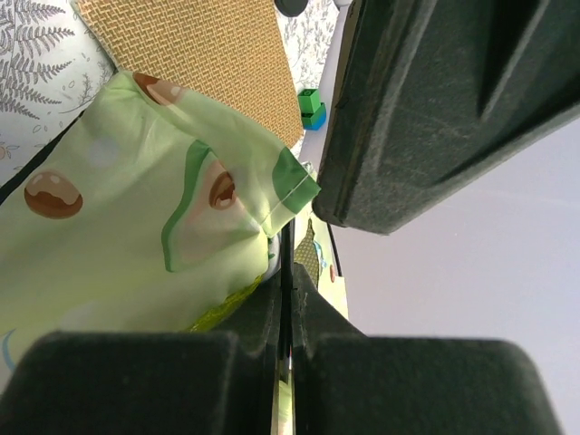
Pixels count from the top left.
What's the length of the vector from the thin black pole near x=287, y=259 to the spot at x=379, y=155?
~0.054 m
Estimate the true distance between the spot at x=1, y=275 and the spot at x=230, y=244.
~0.083 m
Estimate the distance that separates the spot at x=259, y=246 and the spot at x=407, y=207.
~0.045 m
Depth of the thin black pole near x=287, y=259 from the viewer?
~0.118 m
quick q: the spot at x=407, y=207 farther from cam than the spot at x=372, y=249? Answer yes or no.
no
